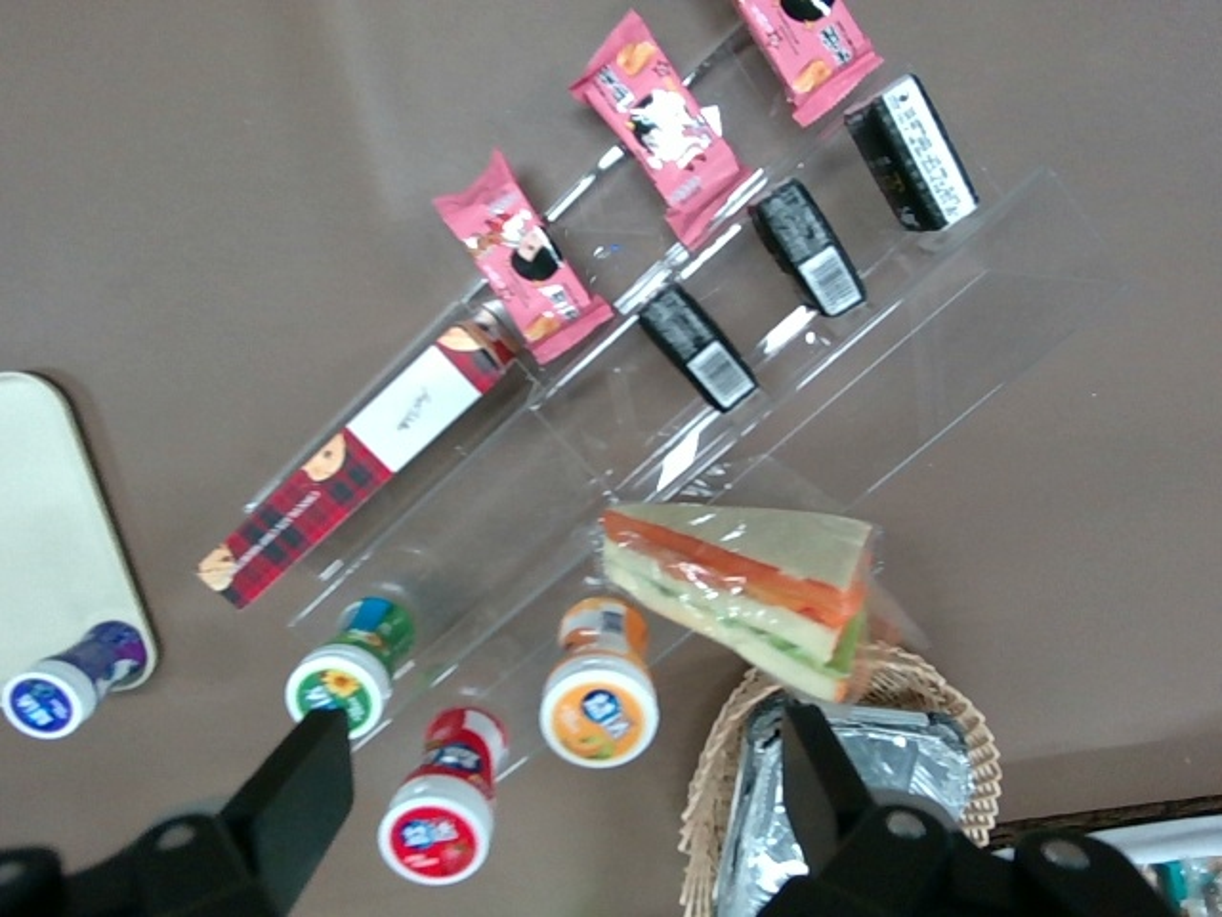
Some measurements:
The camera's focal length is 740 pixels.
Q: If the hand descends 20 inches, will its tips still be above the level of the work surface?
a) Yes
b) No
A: b)
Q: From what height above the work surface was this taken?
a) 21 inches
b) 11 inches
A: a)
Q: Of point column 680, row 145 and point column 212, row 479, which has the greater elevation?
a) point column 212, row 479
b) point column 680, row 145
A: b)
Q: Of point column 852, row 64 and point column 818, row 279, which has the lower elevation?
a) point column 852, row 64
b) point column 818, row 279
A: a)
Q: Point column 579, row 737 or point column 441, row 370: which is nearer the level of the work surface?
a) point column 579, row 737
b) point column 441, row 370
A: b)
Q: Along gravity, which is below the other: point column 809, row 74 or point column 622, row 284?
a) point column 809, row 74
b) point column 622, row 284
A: b)
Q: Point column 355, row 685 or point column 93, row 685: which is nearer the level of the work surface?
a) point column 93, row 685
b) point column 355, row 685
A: a)
